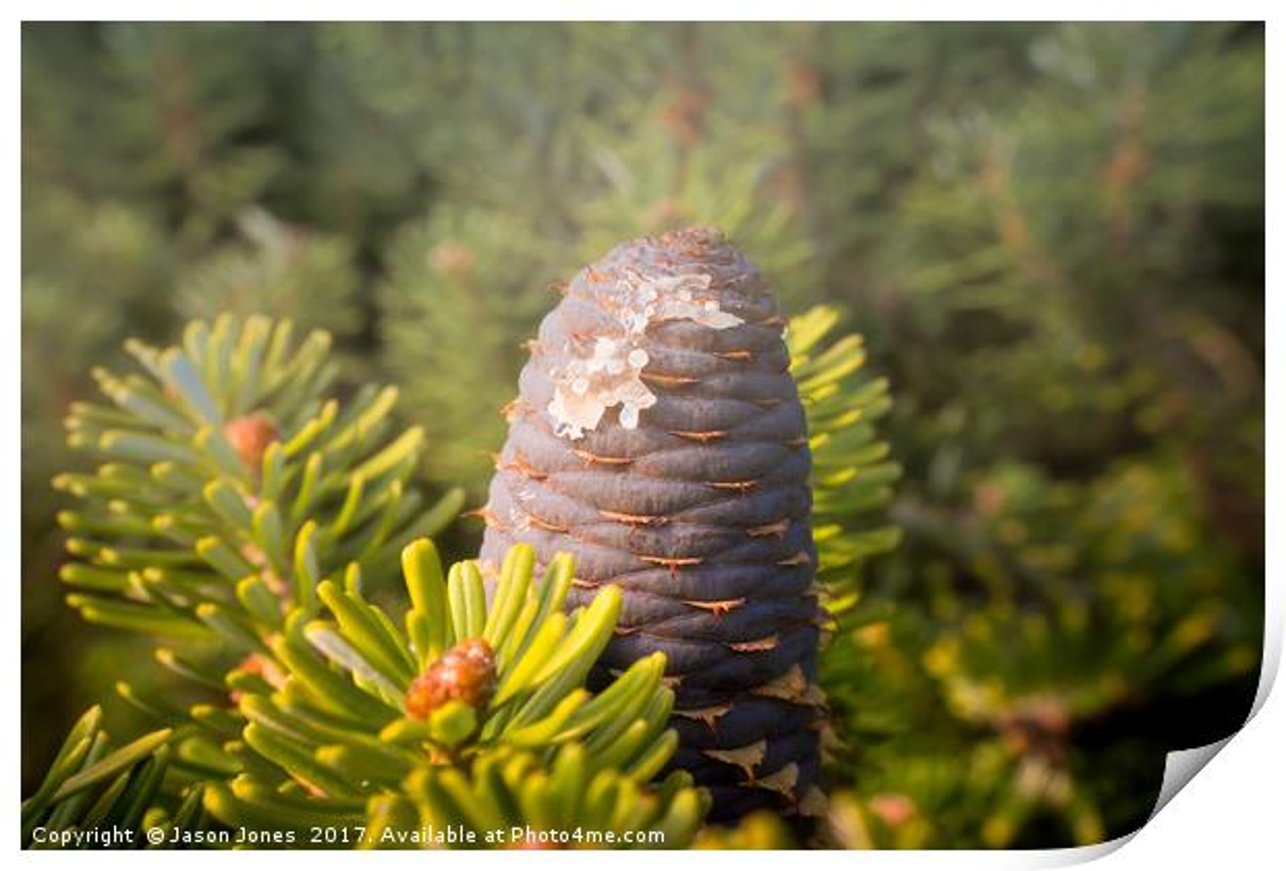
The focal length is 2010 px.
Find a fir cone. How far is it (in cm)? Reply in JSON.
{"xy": [681, 502], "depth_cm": 20.5}
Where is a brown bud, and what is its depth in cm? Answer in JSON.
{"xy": [455, 679], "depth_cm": 18.8}
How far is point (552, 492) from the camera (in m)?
0.21
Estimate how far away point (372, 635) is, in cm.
19.2
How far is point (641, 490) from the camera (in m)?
0.20
